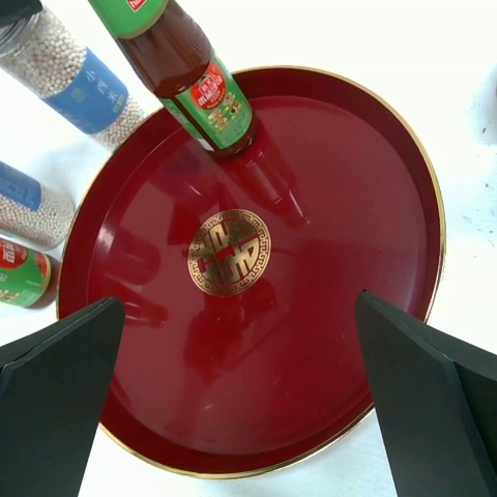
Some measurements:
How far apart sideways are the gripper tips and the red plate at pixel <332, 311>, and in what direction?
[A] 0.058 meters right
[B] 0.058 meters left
A
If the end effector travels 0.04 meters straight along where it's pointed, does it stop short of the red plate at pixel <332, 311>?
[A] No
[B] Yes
B
